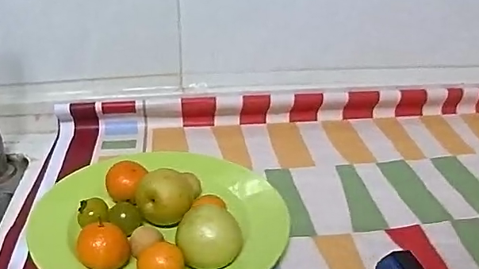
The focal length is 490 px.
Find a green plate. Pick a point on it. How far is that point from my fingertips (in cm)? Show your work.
Where the fingertips would meet: at (175, 244), depth ≈ 13.1 cm
Green plate: at (254, 201), depth ≈ 43.1 cm
Forward = object depth − fingertip depth = 43.1 − 13.1 = 30.0 cm
Right of the fingertips ≈ 7.0 cm
Down from the fingertips ≈ 4.2 cm
Straight-line distance = √(forward² + right² + down²) = √(30.0² + 7.0² + 4.2²) = 31.1 cm
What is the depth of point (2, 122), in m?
0.608
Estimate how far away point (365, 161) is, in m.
0.510
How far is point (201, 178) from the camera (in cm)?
47.4
